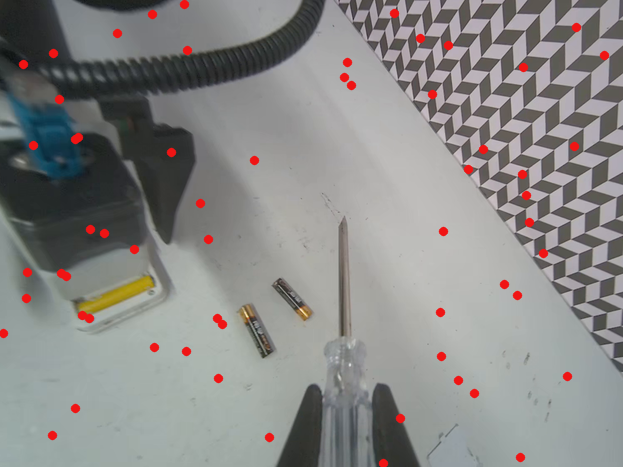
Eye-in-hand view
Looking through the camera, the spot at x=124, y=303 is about 21.2 centimeters away.
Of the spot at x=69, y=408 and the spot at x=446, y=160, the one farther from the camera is the spot at x=446, y=160.
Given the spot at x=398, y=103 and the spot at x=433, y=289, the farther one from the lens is the spot at x=398, y=103.
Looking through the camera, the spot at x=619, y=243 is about 35.5 centimeters away.
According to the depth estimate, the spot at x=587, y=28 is 32.2 centimeters from the camera.
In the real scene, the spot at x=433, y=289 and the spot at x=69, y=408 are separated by 32.9 centimeters, point to point.
